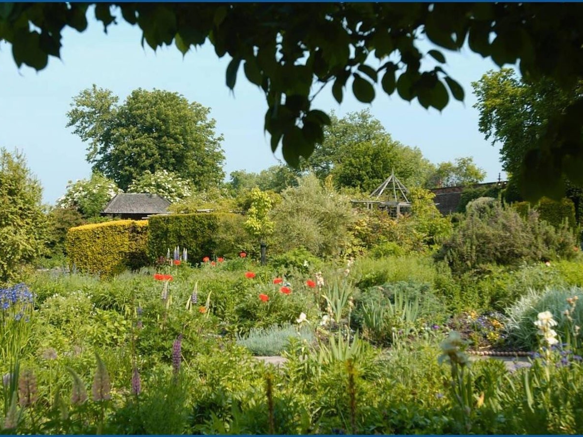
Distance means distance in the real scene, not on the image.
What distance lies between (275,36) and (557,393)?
102 inches

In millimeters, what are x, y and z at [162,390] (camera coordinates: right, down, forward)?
(-711, 953, 3109)

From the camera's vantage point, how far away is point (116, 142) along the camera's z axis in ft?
116

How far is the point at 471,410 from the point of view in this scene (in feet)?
9.18

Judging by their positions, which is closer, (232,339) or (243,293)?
(232,339)

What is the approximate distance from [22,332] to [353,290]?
404 centimetres

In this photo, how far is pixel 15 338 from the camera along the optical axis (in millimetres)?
4705

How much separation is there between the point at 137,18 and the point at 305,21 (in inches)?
17.9

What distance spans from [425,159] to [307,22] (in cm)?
5361

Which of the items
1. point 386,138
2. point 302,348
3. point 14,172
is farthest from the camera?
point 386,138

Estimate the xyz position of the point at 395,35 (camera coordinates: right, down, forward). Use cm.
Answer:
(34, -60, 189)

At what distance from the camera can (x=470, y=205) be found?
58.3 feet

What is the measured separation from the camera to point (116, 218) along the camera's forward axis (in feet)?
85.0

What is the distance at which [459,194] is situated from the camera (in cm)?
3171

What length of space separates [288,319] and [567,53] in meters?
5.18

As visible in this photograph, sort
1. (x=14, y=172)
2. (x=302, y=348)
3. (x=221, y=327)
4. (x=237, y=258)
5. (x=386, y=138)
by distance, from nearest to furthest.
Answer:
(x=302, y=348)
(x=221, y=327)
(x=14, y=172)
(x=237, y=258)
(x=386, y=138)

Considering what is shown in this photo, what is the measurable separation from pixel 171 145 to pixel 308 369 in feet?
105

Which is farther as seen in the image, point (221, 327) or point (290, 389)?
point (221, 327)

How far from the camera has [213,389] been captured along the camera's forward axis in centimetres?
361

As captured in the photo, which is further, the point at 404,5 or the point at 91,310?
the point at 91,310

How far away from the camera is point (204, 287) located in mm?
7264

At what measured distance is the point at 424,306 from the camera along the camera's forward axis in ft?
20.9

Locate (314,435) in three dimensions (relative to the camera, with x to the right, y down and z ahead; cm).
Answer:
(10, 100, 263)
